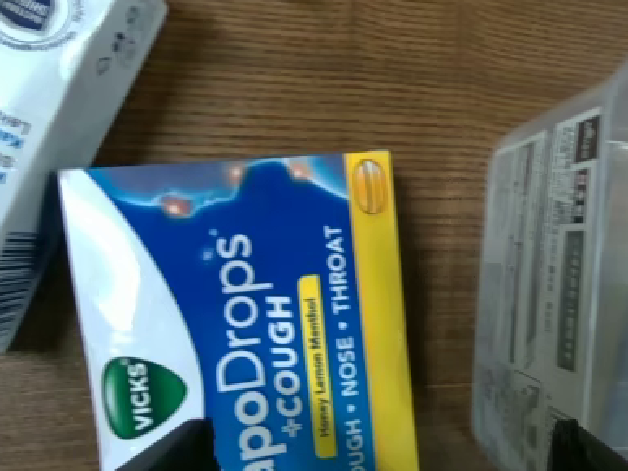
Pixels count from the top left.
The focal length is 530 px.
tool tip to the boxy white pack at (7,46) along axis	4.8 cm
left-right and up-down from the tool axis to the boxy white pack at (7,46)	7.9 cm left; 6.4 cm up
